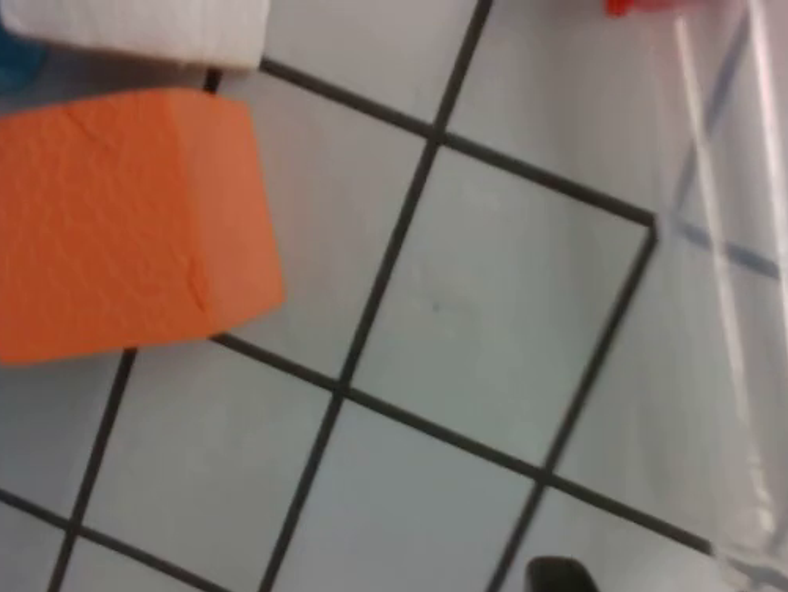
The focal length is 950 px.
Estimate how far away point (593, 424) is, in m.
0.179
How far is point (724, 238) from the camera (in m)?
0.169
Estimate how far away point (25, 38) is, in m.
0.149
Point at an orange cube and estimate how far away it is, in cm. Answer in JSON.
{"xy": [115, 221], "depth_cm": 14.2}
